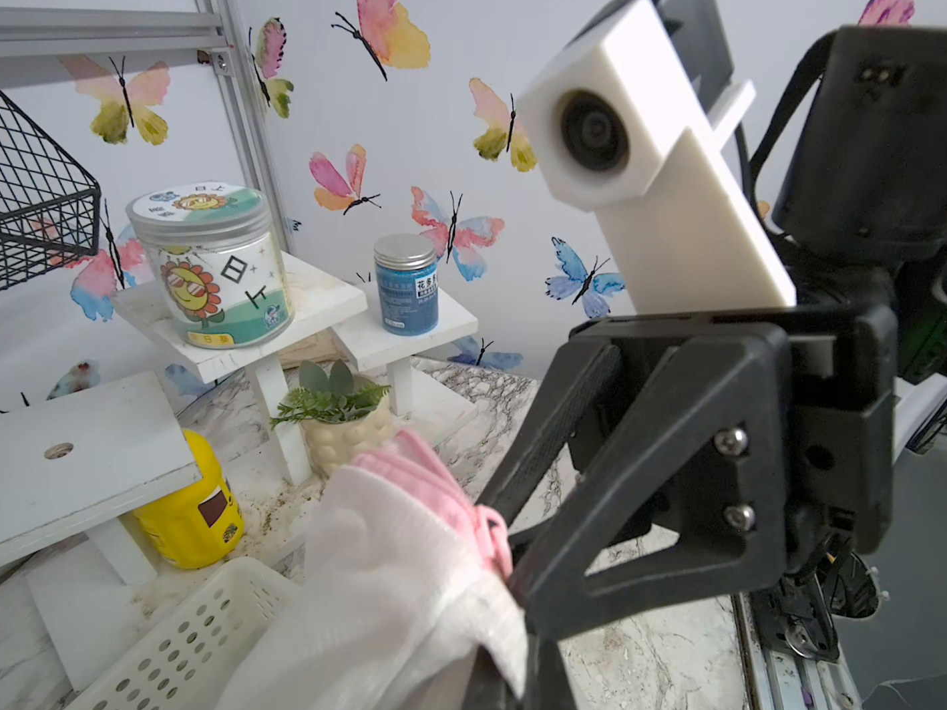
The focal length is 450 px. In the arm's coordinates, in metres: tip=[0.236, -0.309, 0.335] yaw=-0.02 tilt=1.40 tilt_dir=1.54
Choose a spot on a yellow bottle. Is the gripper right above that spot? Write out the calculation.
Yellow bottle: pixel (192, 524)
Going straight down, the gripper lands at: (513, 660)
Error right in the picture: about -0.276 m
Error up in the picture: about 0.216 m
Picture right, in the arm's axes = (cos(yaw), sin(yaw)) = (cos(-0.02), sin(-0.02)) = (1.000, -0.020)
Picture up, in the arm's axes = (-sin(yaw), cos(yaw)) = (0.020, 1.000)
Move = error right * picture right + error up * picture up = -0.276 * (1.000, -0.020) + 0.216 * (0.020, 1.000) = (-0.272, 0.222) m
New position = tip + move = (0.236, -0.309) + (-0.272, 0.222) = (-0.036, -0.087) m
Length of the move = sqrt((-0.272)^2 + 0.222^2) = 0.351 m
Lined up (within 0.02 m)? 0.351 >= 0.02, so no
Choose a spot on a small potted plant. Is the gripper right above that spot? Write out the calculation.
Small potted plant: pixel (339, 407)
Going straight down, the gripper lands at: (513, 660)
Error right in the picture: about -0.177 m
Error up in the picture: about 0.339 m
Picture right, in the arm's axes = (cos(yaw), sin(yaw)) = (cos(-0.02), sin(-0.02)) = (1.000, -0.020)
Picture up, in the arm's axes = (-sin(yaw), cos(yaw)) = (0.020, 1.000)
Move = error right * picture right + error up * picture up = -0.177 * (1.000, -0.020) + 0.339 * (0.020, 1.000) = (-0.170, 0.343) m
New position = tip + move = (0.236, -0.309) + (-0.170, 0.343) = (0.066, 0.034) m
Length of the move = sqrt((-0.170)^2 + 0.343^2) = 0.383 m
Lined up (within 0.02 m)? 0.383 >= 0.02, so no
